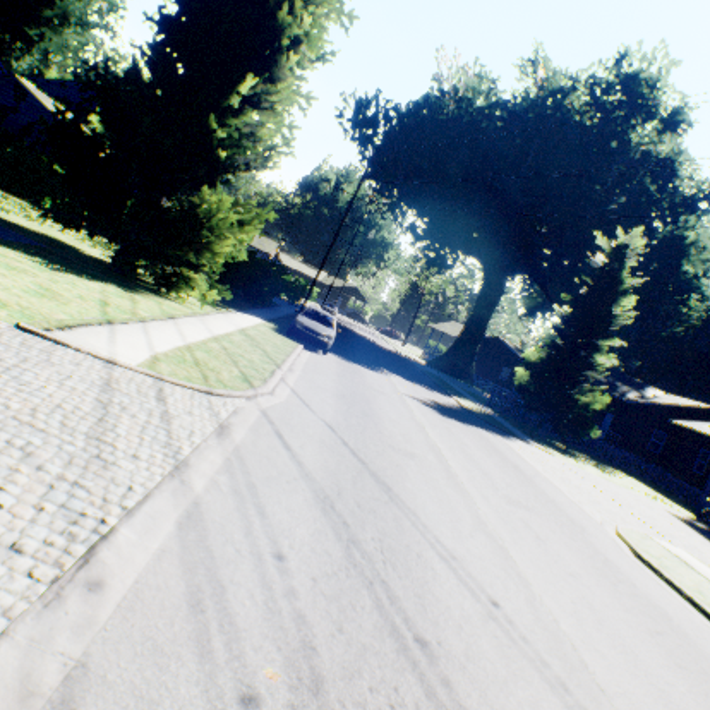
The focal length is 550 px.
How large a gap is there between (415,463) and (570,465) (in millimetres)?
15954

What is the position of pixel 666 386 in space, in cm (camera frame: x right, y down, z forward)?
(3640, 351, 6267)

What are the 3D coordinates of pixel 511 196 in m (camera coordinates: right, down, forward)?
(14.98, -15.15, 50.00)

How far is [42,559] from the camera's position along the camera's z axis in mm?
3786

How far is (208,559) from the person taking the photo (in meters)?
4.68

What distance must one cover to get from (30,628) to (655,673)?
21.4 ft

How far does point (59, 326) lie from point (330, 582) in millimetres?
6493

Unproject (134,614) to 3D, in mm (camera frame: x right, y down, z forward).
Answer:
(-1367, 1605, 3716)

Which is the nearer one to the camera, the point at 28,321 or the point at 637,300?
the point at 28,321

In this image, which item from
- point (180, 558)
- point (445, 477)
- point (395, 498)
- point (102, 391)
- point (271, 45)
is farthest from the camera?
point (271, 45)

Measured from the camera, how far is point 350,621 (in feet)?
15.5

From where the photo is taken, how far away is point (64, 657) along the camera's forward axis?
3.18 m

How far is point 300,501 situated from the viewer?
22.0ft

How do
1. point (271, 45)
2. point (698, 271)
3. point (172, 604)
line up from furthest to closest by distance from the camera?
point (698, 271), point (271, 45), point (172, 604)

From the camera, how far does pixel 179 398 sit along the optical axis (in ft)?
27.5

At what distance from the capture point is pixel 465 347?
199ft

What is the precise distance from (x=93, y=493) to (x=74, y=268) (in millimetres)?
13334

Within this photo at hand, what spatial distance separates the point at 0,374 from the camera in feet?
20.8

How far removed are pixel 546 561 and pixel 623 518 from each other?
8.93m

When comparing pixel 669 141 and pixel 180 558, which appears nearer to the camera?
pixel 180 558

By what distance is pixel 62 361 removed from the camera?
7.72 meters

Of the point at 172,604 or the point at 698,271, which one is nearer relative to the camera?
the point at 172,604

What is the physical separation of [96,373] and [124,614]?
15.9 ft
